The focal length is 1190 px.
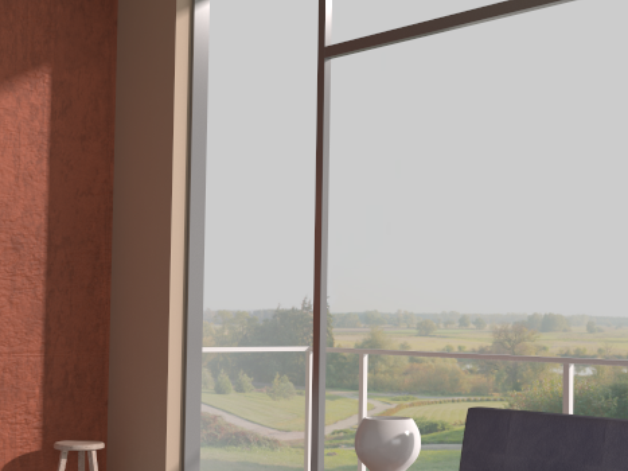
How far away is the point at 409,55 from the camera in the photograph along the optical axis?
75.7 ft

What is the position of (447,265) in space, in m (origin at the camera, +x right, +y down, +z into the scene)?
(2.56, 0.58, 22.76)

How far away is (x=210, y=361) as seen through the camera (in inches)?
895

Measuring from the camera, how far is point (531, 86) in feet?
75.4

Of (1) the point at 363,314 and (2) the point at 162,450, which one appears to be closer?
(2) the point at 162,450

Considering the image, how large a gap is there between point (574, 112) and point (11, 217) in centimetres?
1829

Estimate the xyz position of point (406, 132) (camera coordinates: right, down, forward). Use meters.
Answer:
(1.79, -1.98, 22.95)

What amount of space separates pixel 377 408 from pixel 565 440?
19317mm

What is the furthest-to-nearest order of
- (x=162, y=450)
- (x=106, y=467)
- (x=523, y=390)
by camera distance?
(x=523, y=390)
(x=106, y=467)
(x=162, y=450)

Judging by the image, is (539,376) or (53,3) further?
(539,376)

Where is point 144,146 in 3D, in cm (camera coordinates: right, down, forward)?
(-85, -45, 613)

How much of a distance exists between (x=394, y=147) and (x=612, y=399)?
6.40 m

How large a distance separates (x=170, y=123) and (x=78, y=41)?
75cm

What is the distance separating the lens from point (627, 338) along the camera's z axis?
22.6 m

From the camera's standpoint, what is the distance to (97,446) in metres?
5.84

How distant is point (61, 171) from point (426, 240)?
1699 centimetres

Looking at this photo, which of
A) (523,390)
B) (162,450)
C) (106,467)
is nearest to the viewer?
(162,450)

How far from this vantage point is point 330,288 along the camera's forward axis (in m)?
22.8

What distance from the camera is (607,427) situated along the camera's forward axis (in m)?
3.38

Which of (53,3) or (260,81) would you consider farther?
(260,81)

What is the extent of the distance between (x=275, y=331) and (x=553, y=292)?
5390 mm

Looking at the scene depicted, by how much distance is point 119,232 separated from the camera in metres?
6.29

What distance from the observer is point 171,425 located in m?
5.84
